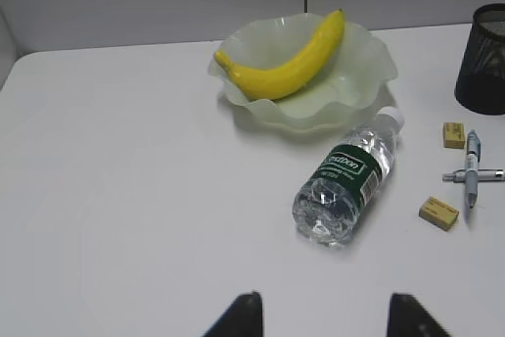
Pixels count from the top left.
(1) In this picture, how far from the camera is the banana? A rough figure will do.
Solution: I'd say 574 mm.
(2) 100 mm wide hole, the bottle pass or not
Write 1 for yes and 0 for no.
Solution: 1
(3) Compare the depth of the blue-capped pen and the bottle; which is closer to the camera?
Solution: The bottle, by the look of it.
